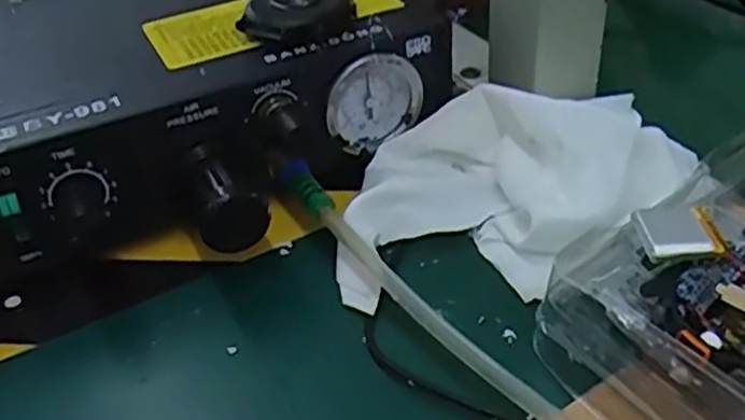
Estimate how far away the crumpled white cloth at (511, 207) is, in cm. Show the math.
Endpoints: (357, 310), (630, 92)
Real span ≈ 13.6 cm
Span in the image = √((630 - 357)² + (310 - 92)²) = 349 px
Focal length ≈ 770 px
Depth = focal length · real span / span in the image = 770 · 13.6 / 349 = 30.0 cm
